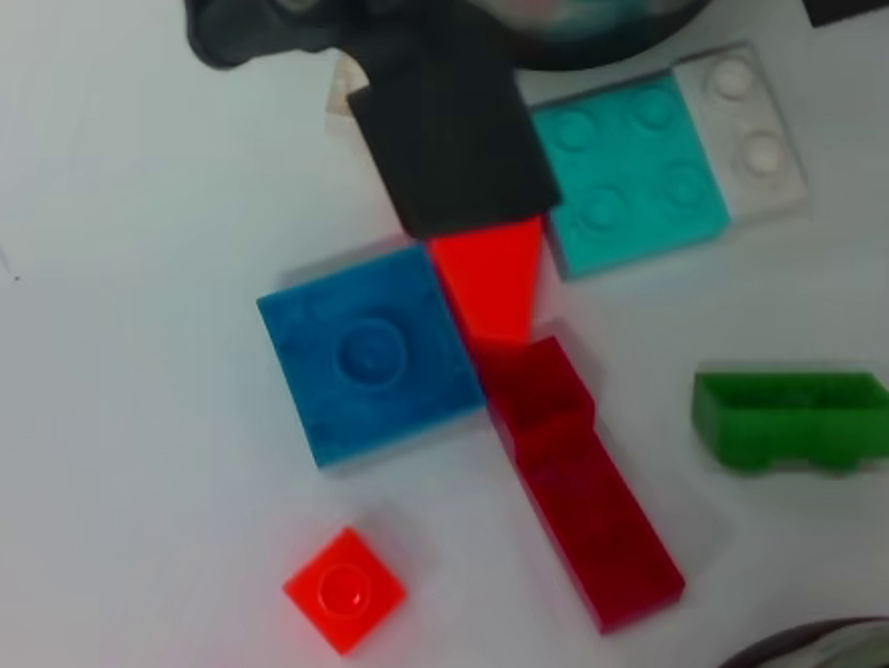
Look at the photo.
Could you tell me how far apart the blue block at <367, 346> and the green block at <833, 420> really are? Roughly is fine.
8 centimetres.
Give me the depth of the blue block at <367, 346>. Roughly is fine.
22 centimetres.
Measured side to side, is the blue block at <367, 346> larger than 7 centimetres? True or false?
False.
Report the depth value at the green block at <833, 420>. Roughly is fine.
21 centimetres.
